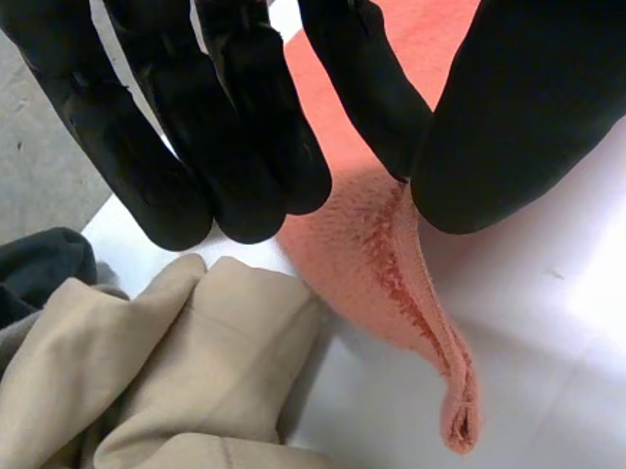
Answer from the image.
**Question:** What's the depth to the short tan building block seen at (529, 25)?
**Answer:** not in the image

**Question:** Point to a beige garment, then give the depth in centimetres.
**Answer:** (182, 446), 18.1 cm

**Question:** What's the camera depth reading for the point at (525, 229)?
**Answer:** 20.2 cm

